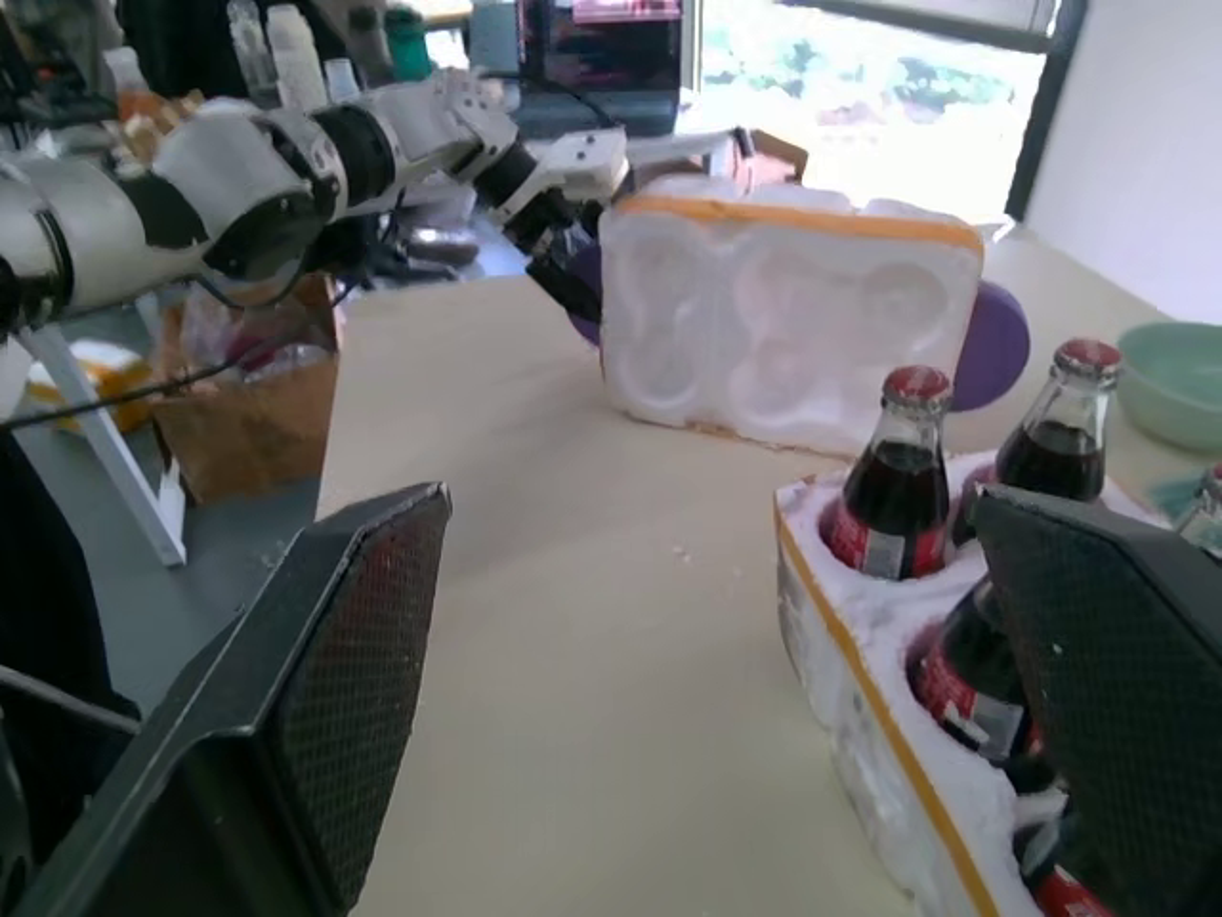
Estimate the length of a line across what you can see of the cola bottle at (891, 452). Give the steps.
Real size ~ 9.7 cm
Edges: (879, 576), (900, 367)
Size in pixels = sqrt((900 - 879)**2 + (576 - 367)**2) = 210 px
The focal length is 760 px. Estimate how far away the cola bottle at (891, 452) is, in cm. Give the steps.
Distance = focal length * real size / size in pixels = 760 * 9.7 / 210 = 35.1 cm
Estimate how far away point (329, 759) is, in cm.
6.4
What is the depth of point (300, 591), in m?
0.07
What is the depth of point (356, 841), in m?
0.07
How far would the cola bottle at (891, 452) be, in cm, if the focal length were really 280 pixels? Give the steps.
Distance = focal length * real size / size in pixels = 280 * 9.7 / 210 = 12.9 cm
